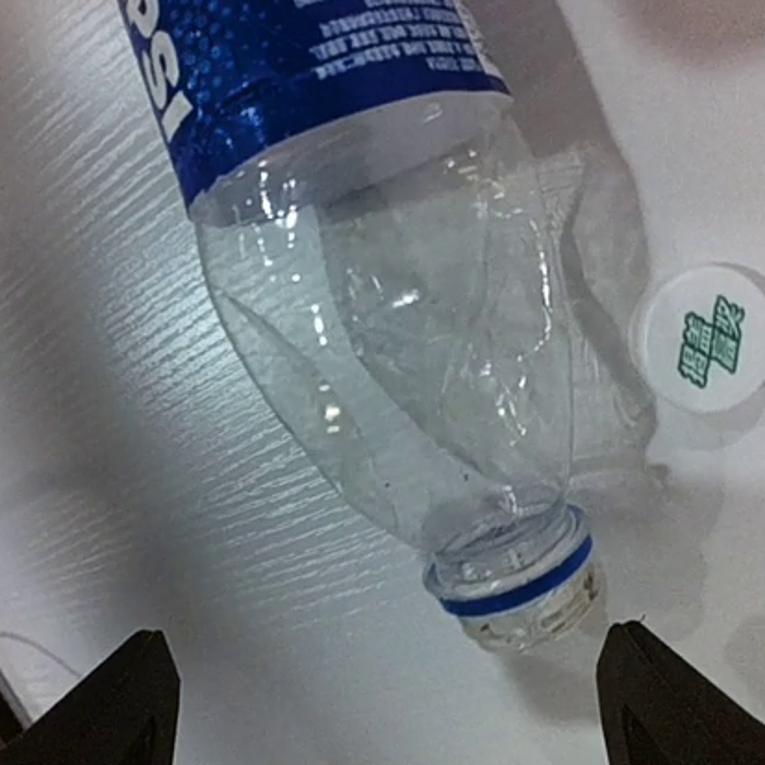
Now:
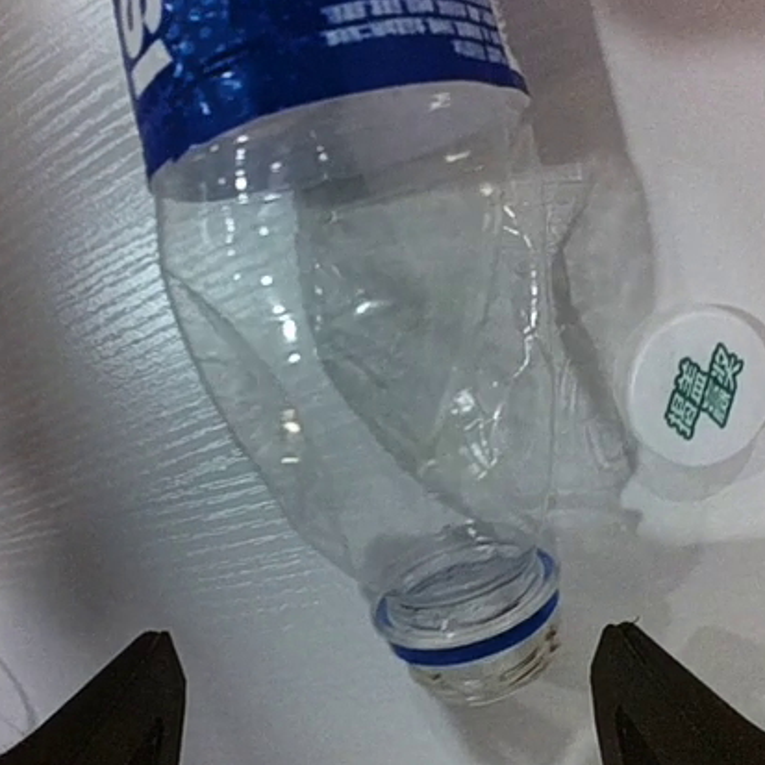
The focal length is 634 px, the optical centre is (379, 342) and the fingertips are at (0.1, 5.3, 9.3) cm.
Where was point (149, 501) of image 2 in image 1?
[215, 505]
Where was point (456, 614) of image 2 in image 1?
[498, 564]
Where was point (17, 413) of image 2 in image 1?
[83, 441]
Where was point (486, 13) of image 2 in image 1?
[456, 29]
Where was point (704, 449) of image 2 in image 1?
[719, 395]
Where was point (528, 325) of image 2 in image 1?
[543, 303]
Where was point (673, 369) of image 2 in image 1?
[680, 324]
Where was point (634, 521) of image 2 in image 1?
[662, 474]
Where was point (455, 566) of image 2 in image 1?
[495, 527]
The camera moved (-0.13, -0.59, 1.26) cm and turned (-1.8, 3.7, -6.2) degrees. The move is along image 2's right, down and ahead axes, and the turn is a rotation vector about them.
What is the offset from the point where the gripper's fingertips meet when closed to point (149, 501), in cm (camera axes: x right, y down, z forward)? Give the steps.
Same point in image 1: (215, 505)
Lens distortion: too large to triangulate
Depth by eye ≈ 13.9 cm
Right of the camera ≈ -5.4 cm
Down from the camera ≈ 3.7 cm
From the fingertips = (right, down, depth) − fingertips = (-5.4, 3.7, 13.9) − (0.1, 5.3, 9.3) = (-5.5, -1.6, 4.6) cm
If I closed now, would that point be between the fingertips? no
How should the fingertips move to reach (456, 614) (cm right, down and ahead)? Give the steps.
Same point in image 1: (498, 564)
Lens distortion: too large to triangulate
Depth by eye ≈ 9.0 cm
Right of the camera ≈ 1.2 cm
Down from the camera ≈ 4.1 cm
From the fingertips = (right, down, depth) − fingertips = (1.2, 4.1, 9.0) − (0.1, 5.3, 9.3) = (1.1, -1.2, -0.3) cm
If I closed now, would that point be between the fingertips? maybe
